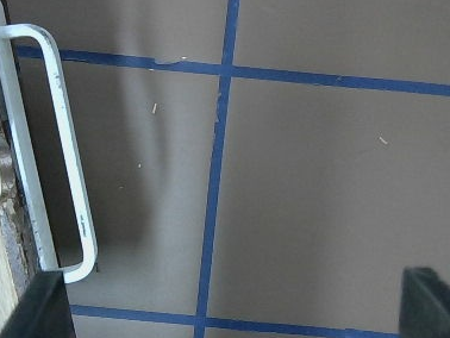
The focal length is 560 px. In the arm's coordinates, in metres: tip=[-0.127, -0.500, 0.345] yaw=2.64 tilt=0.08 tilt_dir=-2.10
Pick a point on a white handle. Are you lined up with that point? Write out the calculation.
White handle: at (1, 31)
Spot straight below the gripper: (214, 142)
Error right in the picture ≈ -0.129 m
Error up in the picture ≈ 0.087 m
Picture right, in the arm's axes = (cos(yaw), sin(yaw)) = (cos(2.64), sin(2.64)) = (-0.877, 0.481)
Picture up, in the arm's axes = (-sin(yaw), cos(yaw)) = (-0.481, -0.877)
Move = error right × picture right + error up × picture up = -0.129 × (-0.877, 0.481) + 0.087 × (-0.481, -0.877) = (0.071, -0.138) m
New position = tip + move = (-0.127, -0.500) + (0.071, -0.138) = (-0.056, -0.638) m
Length of the move = √(0.071² + (-0.138)²) = 0.155 m
Lined up (within 0.02 m)? 0.155 ≥ 0.02, so no
